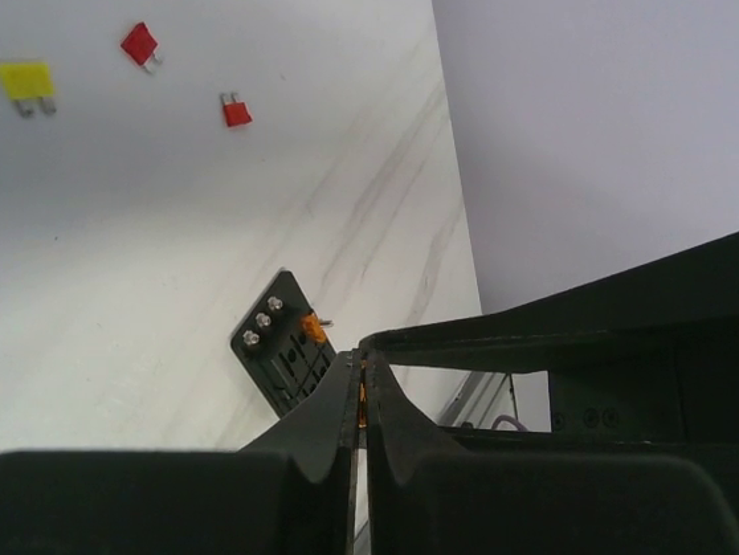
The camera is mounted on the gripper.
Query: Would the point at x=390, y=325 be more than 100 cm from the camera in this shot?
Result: no
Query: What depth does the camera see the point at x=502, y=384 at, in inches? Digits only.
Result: 30.1
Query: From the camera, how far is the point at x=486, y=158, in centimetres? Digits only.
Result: 71.6
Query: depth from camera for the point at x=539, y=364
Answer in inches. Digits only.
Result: 6.5
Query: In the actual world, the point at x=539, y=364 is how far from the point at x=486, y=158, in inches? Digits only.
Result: 23.3
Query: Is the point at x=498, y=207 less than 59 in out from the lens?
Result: yes
